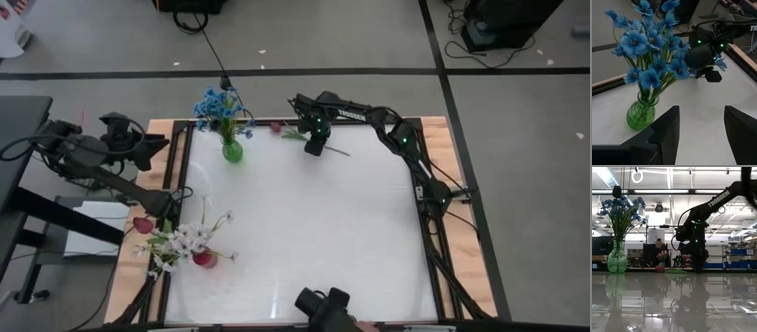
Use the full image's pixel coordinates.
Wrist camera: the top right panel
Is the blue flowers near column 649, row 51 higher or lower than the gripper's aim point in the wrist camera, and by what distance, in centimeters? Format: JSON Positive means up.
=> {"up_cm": 2.4}
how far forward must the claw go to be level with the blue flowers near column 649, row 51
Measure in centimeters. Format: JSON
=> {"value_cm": 14.9}
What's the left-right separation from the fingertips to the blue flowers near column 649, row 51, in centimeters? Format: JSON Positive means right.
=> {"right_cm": -7.2}
